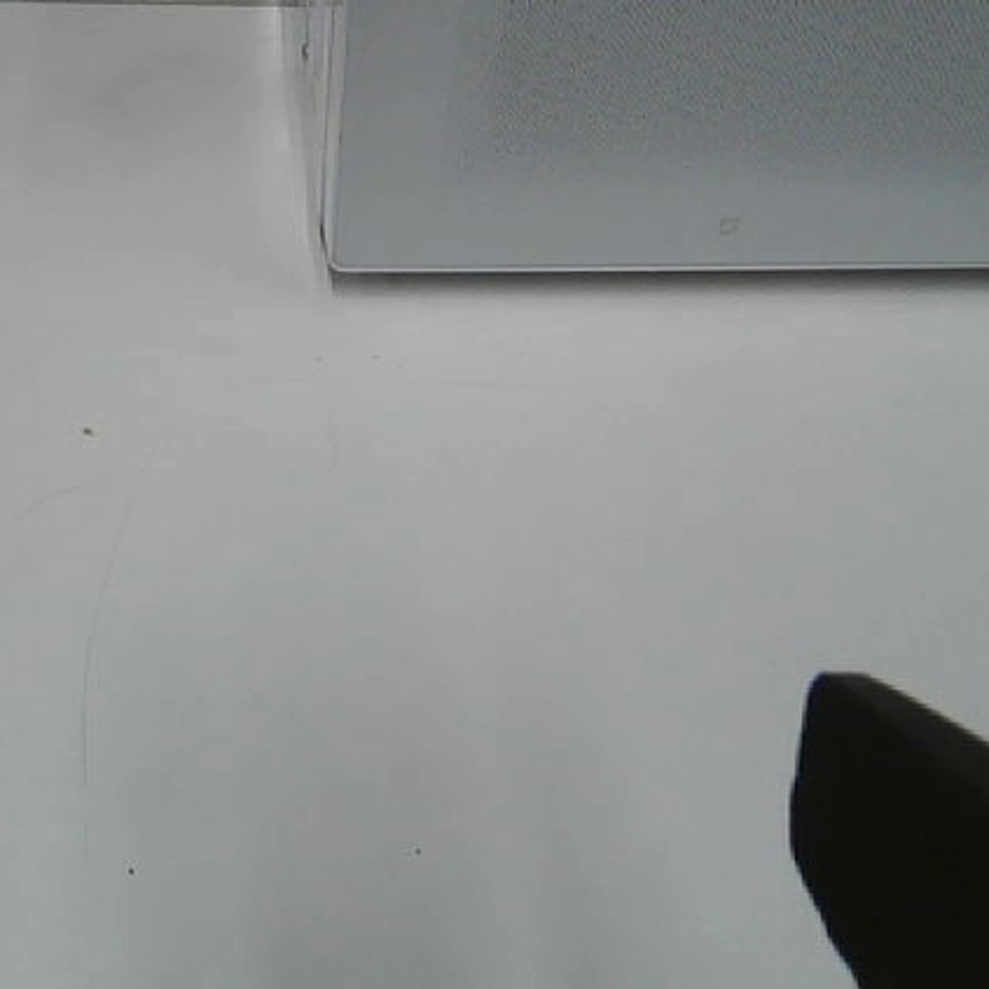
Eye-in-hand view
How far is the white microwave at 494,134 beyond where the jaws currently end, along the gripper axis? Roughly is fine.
15 inches
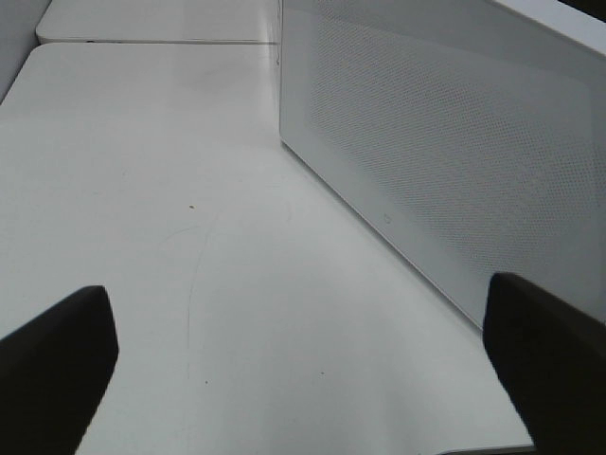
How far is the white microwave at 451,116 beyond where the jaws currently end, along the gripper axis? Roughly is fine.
9 inches
